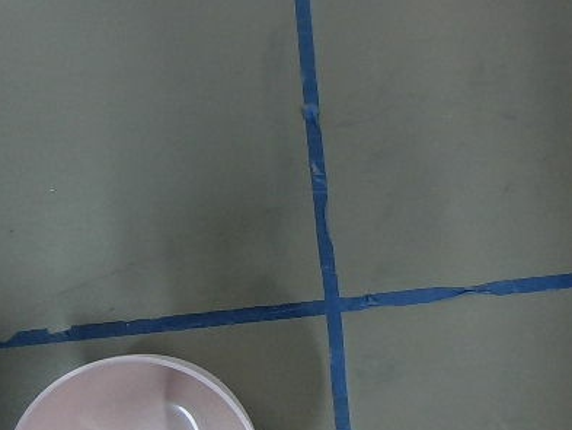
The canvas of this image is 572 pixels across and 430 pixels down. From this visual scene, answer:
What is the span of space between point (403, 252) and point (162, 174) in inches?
6.61

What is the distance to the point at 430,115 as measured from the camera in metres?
0.437

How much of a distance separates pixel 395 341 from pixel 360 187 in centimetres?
10.6

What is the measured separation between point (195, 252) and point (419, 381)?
17.3 cm

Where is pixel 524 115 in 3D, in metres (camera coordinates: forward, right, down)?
(0.433, 0.158, -0.066)

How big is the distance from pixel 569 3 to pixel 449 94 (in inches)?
3.91

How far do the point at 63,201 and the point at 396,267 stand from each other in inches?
8.83

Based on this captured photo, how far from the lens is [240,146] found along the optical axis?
0.447 m

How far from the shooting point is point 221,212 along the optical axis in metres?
0.450

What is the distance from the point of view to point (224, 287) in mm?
454

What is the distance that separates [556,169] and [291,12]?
0.204 m

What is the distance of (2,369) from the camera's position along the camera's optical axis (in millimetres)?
467

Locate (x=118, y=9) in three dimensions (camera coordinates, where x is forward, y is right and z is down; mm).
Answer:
(446, -108, -134)

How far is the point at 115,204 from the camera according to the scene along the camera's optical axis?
17.91 inches

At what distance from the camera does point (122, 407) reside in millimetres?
464

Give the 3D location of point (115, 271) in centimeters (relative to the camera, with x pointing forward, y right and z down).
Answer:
(45.8, -11.2, 3.7)

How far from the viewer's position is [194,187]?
0.451m

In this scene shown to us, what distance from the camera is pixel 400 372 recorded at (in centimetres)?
44.9
